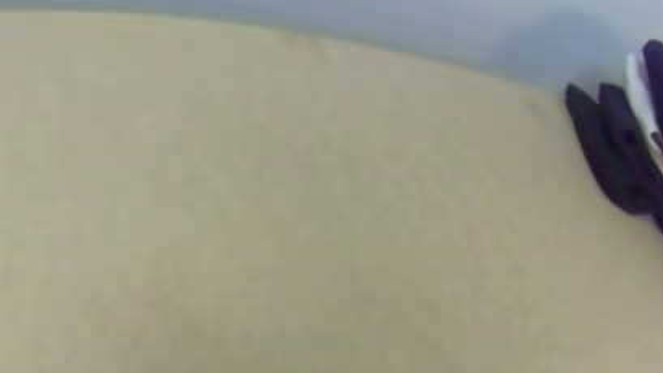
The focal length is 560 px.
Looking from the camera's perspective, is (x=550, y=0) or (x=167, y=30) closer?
(x=167, y=30)

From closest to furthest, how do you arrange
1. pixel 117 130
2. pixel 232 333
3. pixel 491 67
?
pixel 232 333
pixel 117 130
pixel 491 67

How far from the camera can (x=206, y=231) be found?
0.34 meters

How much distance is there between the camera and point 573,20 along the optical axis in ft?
2.52

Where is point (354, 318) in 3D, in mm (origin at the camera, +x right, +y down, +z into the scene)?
(15, 84, 352)

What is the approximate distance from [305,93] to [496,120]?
234 mm

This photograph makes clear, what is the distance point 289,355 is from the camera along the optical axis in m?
0.32

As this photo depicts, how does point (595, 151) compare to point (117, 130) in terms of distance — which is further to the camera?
point (595, 151)

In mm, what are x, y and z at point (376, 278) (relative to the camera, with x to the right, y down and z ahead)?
(31, 62, 380)

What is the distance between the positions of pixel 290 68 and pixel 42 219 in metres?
0.25

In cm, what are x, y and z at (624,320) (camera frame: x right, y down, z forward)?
(30.6, 12.3, 50.9)

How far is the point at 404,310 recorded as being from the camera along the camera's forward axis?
0.38m

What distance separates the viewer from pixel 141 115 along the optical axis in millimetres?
366

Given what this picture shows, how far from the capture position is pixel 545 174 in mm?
573

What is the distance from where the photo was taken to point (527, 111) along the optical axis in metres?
0.63

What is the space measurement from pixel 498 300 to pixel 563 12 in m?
0.52

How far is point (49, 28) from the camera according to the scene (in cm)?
37.6

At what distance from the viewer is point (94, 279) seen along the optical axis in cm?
28.6

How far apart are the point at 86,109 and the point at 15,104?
0.05 m

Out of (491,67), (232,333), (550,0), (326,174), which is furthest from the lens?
(491,67)

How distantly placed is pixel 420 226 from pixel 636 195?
36.2cm

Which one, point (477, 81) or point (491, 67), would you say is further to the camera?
point (491, 67)

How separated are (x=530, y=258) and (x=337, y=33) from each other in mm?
368
